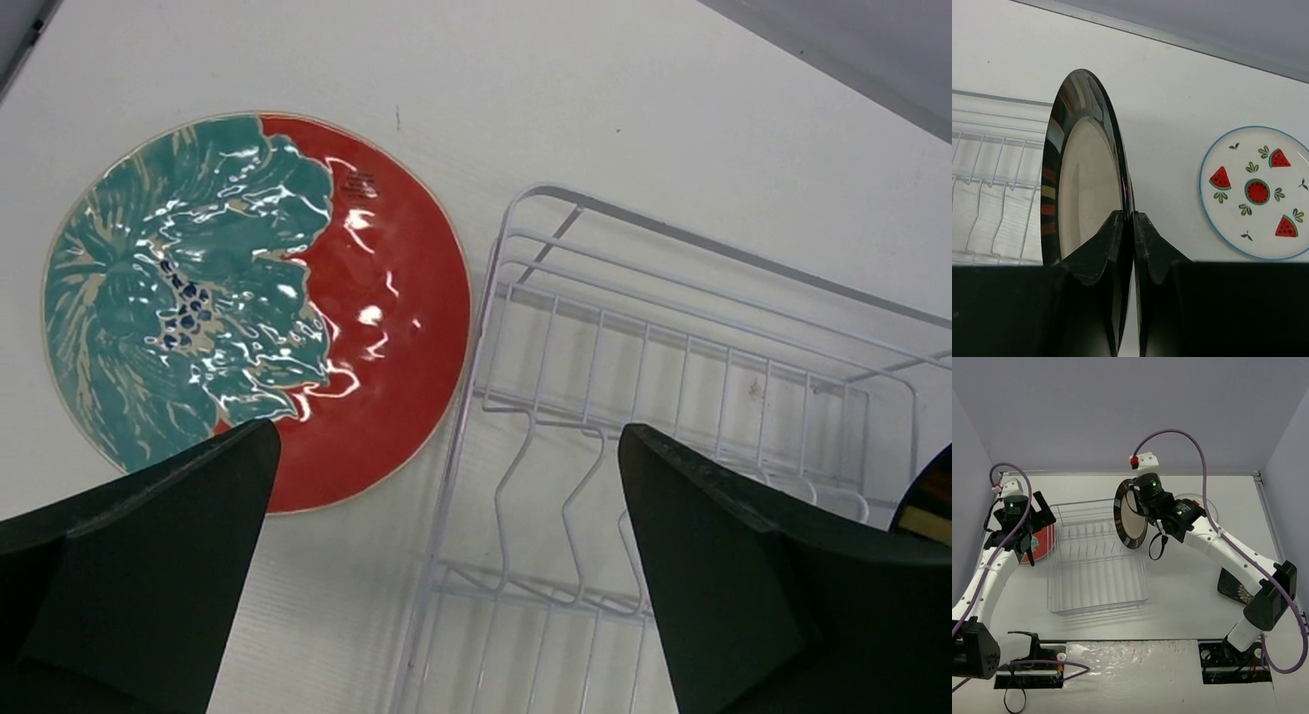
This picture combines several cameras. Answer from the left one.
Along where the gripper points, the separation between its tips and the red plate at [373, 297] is 152 millimetres.
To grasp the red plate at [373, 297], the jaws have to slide left.
